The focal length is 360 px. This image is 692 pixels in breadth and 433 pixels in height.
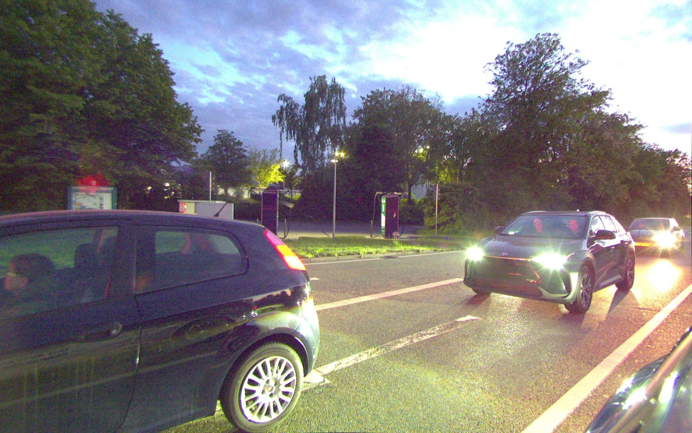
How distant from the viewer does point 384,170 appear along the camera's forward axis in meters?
36.8

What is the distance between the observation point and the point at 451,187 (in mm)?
24271

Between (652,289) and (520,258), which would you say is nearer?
(520,258)

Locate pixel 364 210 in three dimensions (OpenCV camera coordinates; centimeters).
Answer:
(237, -15, 3612)

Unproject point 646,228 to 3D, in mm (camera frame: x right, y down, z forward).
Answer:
(12370, 610, 14495)

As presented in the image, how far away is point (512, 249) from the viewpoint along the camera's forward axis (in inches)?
229

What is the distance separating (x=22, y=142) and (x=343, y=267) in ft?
59.8

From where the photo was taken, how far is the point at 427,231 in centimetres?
2312

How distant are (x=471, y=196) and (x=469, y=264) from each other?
19708mm

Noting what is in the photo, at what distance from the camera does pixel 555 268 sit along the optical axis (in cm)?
536

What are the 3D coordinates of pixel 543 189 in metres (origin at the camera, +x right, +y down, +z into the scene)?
(18.34, -1.99, 32.47)

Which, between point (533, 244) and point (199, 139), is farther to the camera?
point (199, 139)

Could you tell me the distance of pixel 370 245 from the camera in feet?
48.6

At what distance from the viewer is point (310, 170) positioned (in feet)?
117

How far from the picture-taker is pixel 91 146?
1864 centimetres

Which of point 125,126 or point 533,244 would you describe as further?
point 125,126

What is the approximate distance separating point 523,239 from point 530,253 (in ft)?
2.82

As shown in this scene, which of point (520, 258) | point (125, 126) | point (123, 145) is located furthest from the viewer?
point (123, 145)

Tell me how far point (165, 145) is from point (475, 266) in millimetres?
20252

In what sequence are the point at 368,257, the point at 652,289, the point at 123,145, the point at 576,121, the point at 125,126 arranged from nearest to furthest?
1. the point at 652,289
2. the point at 368,257
3. the point at 125,126
4. the point at 123,145
5. the point at 576,121

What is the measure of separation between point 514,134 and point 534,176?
17.5 feet

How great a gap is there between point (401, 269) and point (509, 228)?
3.21 m

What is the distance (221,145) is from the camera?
45.1 meters
